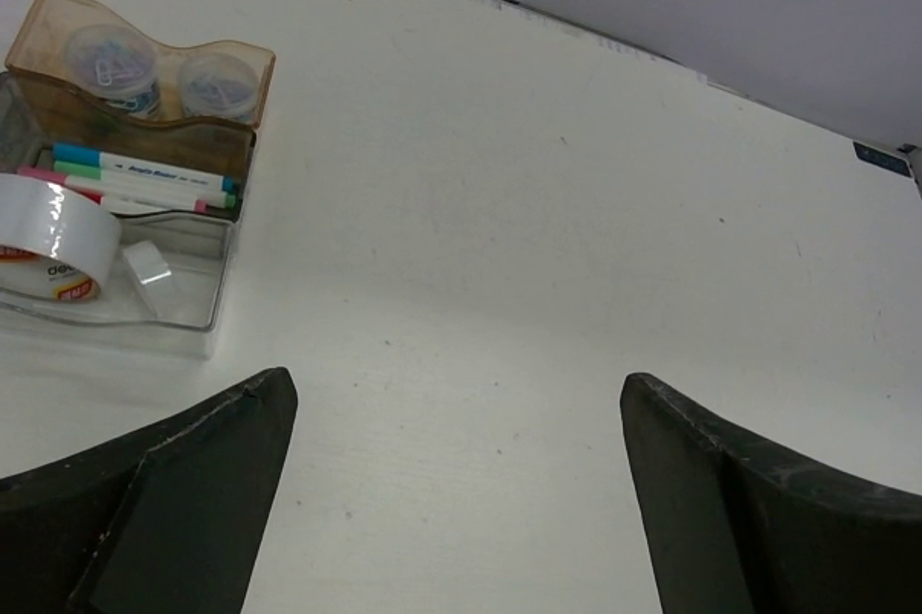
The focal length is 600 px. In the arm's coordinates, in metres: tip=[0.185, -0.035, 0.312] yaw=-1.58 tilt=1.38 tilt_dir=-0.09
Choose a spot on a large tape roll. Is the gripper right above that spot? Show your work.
Large tape roll: pixel (58, 240)
Spot straight below the gripper: (300, 533)
Offset right in the image ≈ -0.166 m
Offset up in the image ≈ 0.139 m
Image right, in the arm's axes = (cos(yaw), sin(yaw)) = (cos(-1.58), sin(-1.58)) = (-0.009, -1.000)
Image up, in the arm's axes = (-sin(yaw), cos(yaw)) = (1.000, -0.009)
Move = offset right × image right + offset up × image up = -0.166 × (-0.009, -1.000) + 0.139 × (1.000, -0.009) = (0.140, 0.165) m
New position = tip + move = (0.185, -0.035) + (0.140, 0.165) = (0.325, 0.130) m
Distance to move = √(0.140² + 0.165²) = 0.216 m
Lined up (within 0.02 m)? 0.216 ≥ 0.02, so no
